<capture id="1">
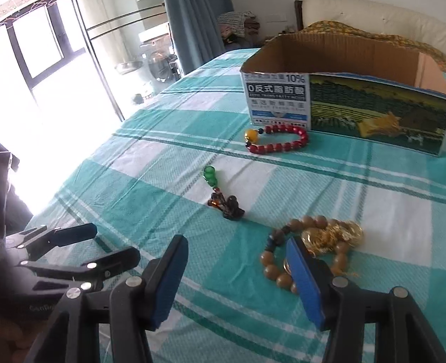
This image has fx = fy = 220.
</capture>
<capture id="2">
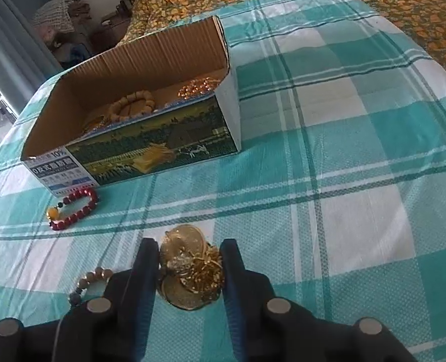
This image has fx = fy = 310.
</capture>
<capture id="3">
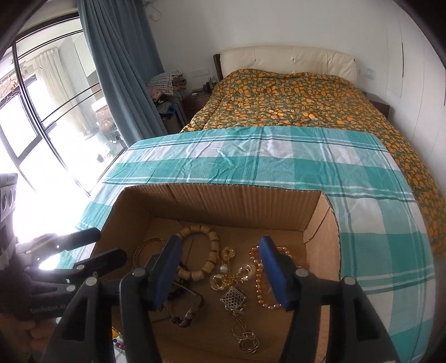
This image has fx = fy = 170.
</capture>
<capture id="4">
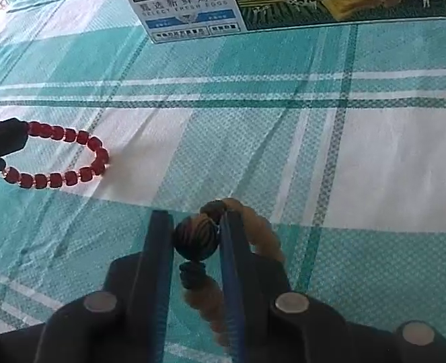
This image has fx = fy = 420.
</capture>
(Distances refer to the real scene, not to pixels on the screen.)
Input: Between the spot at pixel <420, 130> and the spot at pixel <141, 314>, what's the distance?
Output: 18.3 cm
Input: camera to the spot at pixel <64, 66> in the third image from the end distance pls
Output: 195.0 cm
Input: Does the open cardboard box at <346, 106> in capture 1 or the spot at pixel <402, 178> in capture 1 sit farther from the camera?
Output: the open cardboard box at <346, 106> in capture 1
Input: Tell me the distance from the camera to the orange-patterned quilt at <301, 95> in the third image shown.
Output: 128.4 cm
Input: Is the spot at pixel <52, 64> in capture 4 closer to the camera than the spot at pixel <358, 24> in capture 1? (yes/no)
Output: yes
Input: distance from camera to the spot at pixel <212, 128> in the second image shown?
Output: 31.2 cm
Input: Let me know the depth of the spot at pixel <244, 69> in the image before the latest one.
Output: 149.2 cm
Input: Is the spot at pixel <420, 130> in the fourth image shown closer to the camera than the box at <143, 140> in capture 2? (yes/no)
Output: yes
